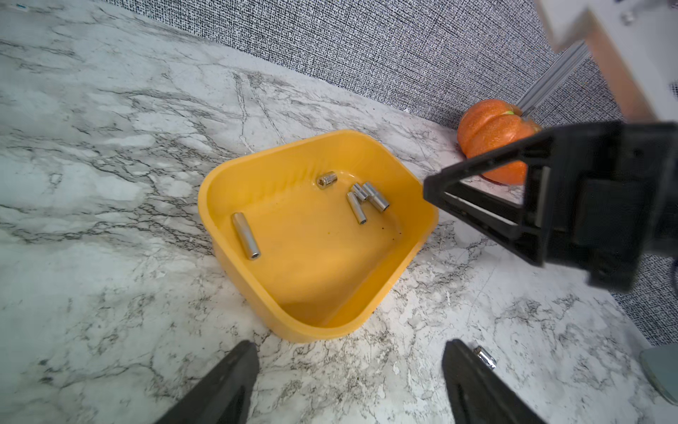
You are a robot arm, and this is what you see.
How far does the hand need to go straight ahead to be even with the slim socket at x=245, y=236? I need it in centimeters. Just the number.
12.2
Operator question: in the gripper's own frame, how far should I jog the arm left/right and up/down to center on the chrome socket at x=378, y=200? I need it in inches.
1.7 to the right / 1.6 down
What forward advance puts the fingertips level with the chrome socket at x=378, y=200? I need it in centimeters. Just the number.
22.9
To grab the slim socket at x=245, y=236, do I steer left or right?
left
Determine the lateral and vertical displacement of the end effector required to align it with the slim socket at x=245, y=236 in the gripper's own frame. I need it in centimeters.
9.1 to the left / 2.5 down
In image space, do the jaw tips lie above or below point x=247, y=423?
above
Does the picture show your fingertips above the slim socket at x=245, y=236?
no
